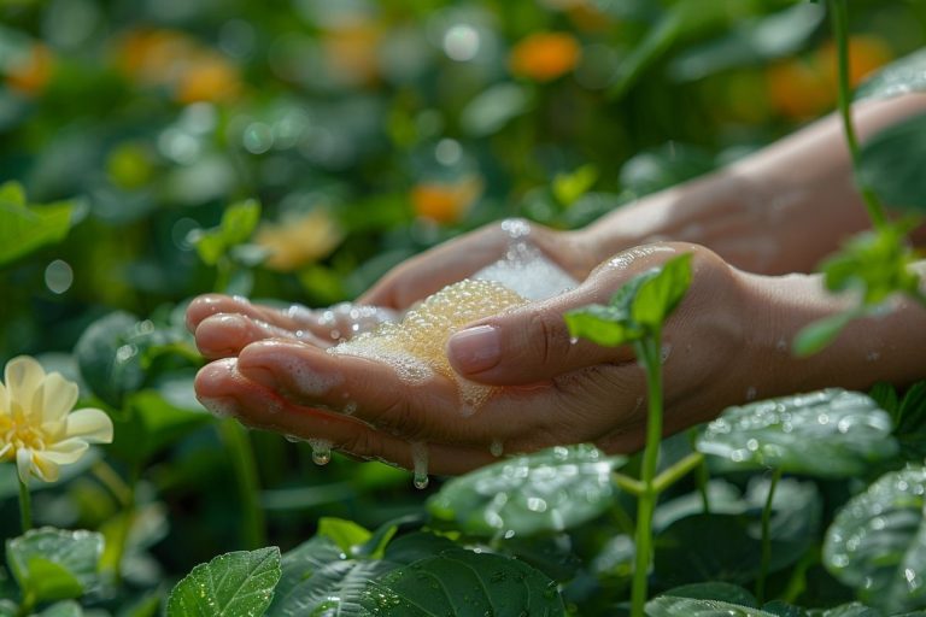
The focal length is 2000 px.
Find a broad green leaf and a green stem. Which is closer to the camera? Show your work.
Broad green leaf: at (803, 434), depth: about 60.4 cm
Green stem: at (766, 538), depth: about 69.7 cm
Compare the depths: 60.4 < 69.7
Closer: broad green leaf
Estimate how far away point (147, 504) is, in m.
0.931
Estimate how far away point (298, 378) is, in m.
0.648
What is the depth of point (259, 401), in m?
0.671
